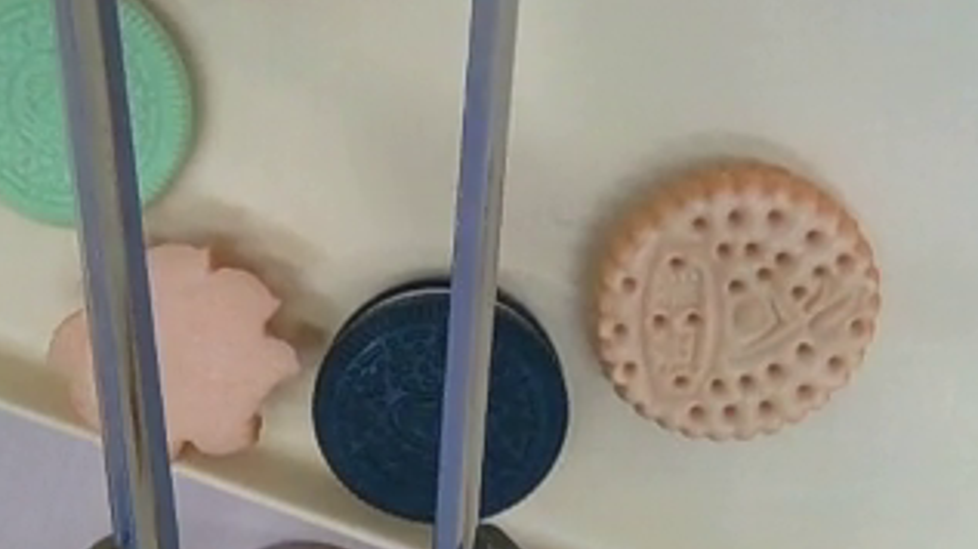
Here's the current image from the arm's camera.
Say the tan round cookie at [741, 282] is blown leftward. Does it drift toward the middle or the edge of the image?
the middle
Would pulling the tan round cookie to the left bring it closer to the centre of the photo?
yes
